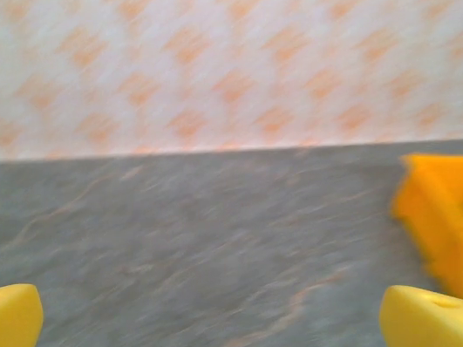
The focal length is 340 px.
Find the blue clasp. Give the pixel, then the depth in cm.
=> No blue clasp in this image.
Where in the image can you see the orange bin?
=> <449, 217>
